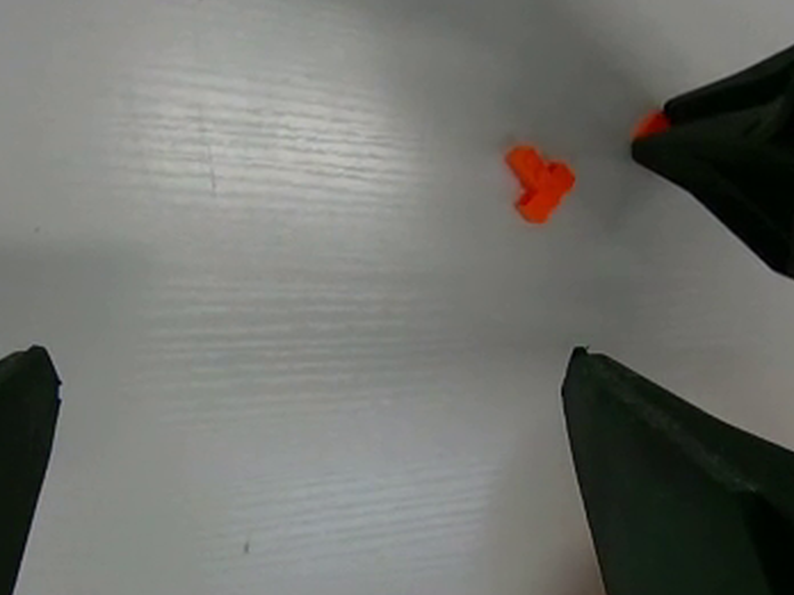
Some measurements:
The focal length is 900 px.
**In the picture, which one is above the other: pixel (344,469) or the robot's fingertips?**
The robot's fingertips appear above pixel (344,469) in the picture.

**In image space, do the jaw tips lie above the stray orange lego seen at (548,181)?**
No.

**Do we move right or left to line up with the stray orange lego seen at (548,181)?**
To grasp the stray orange lego seen at (548,181), the jaws have to slide right.

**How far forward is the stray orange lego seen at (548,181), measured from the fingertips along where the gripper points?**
Looking down the gripper's axis, the fingertips are behind the stray orange lego seen at (548,181) by 161 mm.

